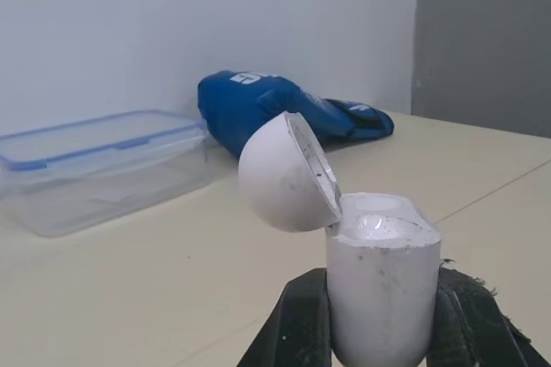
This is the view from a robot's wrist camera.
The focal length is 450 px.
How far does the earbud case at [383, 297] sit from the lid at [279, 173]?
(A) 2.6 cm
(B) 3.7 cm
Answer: (A) 2.6 cm
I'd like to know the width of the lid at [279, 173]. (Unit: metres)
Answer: 0.015 m.
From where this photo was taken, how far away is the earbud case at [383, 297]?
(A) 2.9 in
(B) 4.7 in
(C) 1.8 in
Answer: (A) 2.9 in
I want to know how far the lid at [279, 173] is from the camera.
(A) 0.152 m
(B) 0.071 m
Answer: (B) 0.071 m
